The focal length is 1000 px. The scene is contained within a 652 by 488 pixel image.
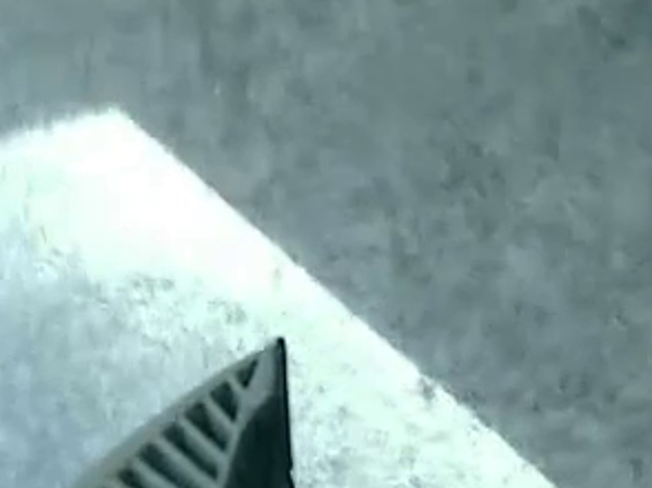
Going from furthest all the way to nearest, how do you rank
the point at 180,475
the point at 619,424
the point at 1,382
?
the point at 1,382, the point at 619,424, the point at 180,475

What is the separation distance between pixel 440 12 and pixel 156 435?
7.21 inches

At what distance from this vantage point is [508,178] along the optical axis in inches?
10.27

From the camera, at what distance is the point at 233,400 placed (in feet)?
0.392

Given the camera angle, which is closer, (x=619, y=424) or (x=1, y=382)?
(x=619, y=424)

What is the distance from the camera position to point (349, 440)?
27.3 cm

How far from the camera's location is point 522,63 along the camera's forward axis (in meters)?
0.260

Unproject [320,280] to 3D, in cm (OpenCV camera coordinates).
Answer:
(-0.1, 1.0, 27.5)

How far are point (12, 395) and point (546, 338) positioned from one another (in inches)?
6.29

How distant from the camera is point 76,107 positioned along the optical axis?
0.298m

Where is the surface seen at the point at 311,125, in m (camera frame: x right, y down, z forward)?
(-0.004, -0.033, 0.276)

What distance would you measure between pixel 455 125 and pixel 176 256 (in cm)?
8.8

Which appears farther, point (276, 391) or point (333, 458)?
point (333, 458)

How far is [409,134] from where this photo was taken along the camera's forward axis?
0.269 meters

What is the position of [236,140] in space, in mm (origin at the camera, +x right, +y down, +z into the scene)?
(-25, -29, 283)

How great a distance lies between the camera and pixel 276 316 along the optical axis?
27.9cm

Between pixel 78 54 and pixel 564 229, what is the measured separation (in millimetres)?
149

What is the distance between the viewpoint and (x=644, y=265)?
251 mm

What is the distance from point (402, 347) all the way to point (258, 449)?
15.7 cm

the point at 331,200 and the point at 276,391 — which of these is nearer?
the point at 276,391

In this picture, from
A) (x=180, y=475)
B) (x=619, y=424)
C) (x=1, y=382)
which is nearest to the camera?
(x=180, y=475)

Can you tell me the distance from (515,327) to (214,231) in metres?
0.089

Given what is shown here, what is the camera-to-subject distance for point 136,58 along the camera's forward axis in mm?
292
